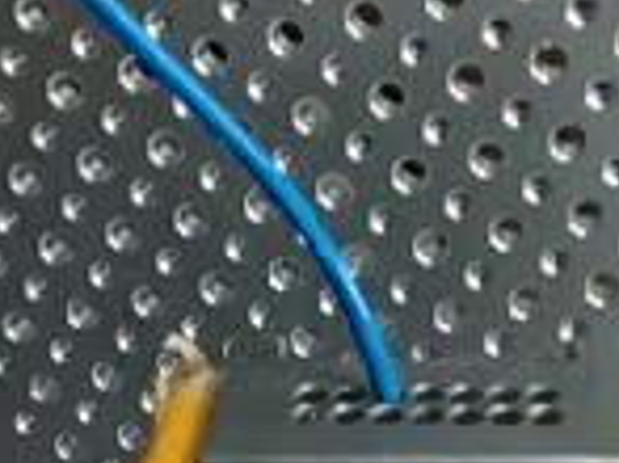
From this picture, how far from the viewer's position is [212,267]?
33.9 centimetres

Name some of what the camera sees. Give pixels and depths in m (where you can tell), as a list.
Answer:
- blue cable (157, 61)
- grey connector block (427, 448): 0.109 m

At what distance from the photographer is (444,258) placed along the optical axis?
0.323 metres

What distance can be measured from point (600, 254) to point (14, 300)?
161 millimetres

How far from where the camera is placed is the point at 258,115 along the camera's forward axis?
1.045ft

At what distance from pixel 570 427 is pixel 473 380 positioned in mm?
12

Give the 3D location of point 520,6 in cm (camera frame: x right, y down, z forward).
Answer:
(4.9, -5.2, 29.2)

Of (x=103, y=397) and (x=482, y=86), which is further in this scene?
(x=103, y=397)

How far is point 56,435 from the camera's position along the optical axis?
0.374 metres

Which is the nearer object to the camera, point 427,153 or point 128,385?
point 427,153

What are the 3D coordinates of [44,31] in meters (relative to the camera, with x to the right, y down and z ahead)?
(-0.065, -0.050, 0.322)

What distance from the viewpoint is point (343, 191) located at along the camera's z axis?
0.324m

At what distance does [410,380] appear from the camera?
0.393ft

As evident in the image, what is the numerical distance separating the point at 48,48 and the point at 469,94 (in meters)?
0.106

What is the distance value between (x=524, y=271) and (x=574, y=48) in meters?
0.059

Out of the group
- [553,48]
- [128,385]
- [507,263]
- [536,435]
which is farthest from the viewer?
[128,385]

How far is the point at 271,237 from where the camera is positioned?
331 mm

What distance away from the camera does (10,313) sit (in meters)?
0.361
